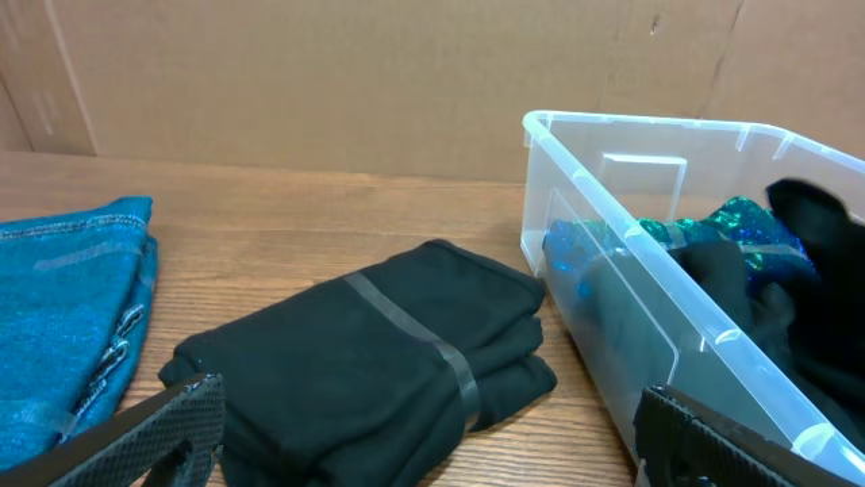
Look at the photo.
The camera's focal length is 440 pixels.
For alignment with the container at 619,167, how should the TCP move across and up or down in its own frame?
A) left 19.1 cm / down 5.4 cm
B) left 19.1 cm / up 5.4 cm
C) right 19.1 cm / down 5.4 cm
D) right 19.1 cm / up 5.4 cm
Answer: C
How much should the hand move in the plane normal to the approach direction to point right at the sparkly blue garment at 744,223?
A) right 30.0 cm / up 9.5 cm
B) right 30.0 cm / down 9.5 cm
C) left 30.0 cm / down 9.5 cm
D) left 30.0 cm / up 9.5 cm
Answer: B
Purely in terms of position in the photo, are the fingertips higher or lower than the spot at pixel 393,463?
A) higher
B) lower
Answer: A
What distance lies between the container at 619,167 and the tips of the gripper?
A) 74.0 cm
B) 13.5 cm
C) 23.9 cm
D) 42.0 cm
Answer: D
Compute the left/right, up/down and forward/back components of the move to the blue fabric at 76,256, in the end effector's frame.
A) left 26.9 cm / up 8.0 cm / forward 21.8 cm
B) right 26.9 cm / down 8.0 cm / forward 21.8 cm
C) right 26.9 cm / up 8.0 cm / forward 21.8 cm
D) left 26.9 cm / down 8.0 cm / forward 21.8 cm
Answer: D
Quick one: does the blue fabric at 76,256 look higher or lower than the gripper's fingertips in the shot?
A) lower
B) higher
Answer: B
